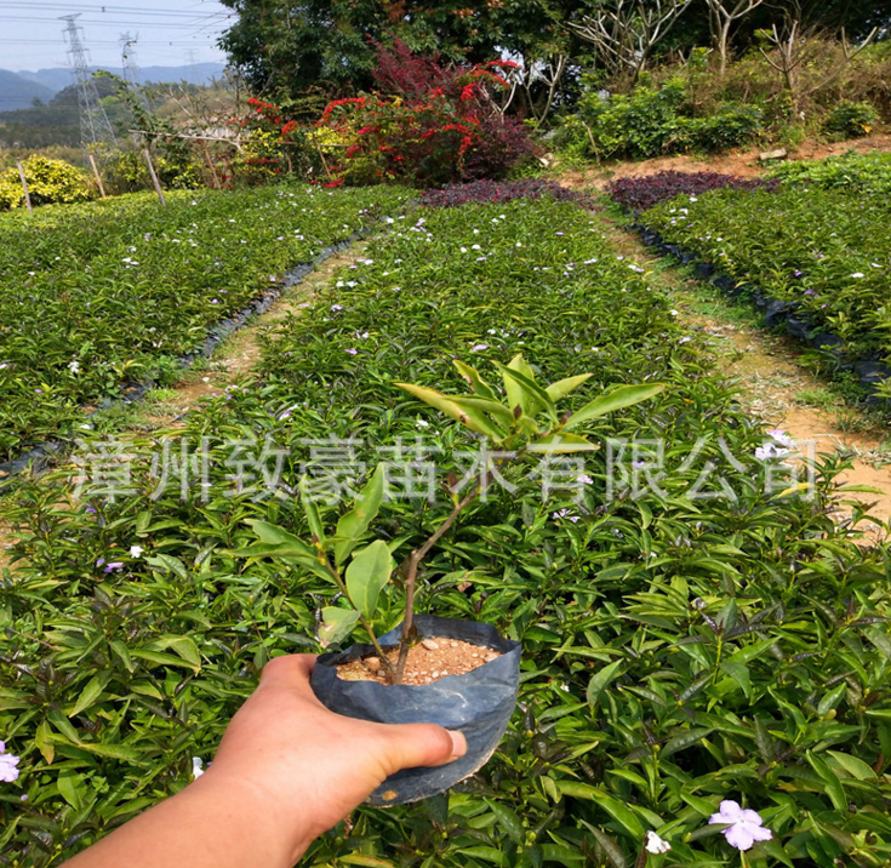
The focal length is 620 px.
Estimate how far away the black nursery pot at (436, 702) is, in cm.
82.8
